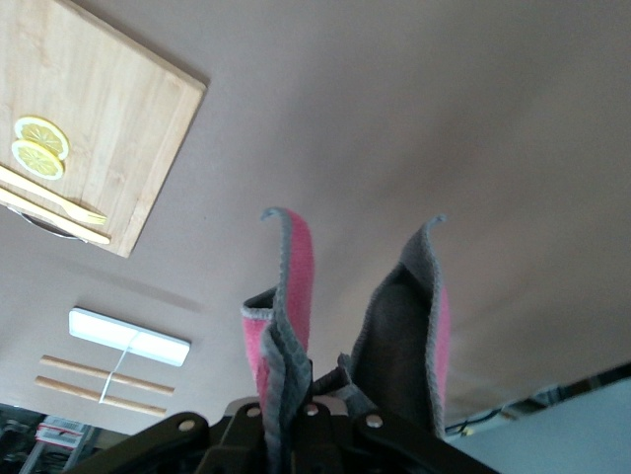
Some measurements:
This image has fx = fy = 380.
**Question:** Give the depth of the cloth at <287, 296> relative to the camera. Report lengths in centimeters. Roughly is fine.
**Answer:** 12

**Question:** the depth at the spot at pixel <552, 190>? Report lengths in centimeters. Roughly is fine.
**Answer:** 46

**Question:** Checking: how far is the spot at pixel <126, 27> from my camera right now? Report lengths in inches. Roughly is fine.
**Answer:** 15

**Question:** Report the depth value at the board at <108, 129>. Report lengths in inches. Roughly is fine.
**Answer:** 17

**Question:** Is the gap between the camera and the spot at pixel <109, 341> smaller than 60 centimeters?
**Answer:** No.

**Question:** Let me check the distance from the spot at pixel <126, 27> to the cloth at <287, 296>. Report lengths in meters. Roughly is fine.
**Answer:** 0.38

